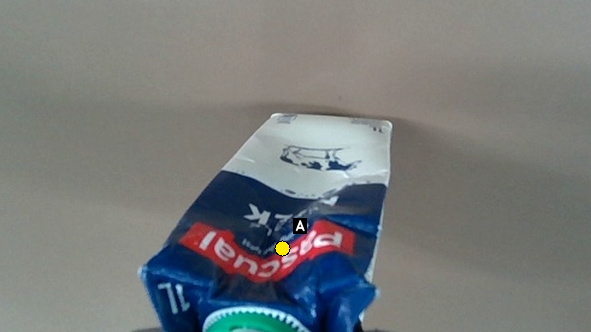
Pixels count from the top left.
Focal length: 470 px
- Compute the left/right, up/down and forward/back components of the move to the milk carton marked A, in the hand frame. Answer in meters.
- 0.003m right, 0.034m up, 0.031m back.
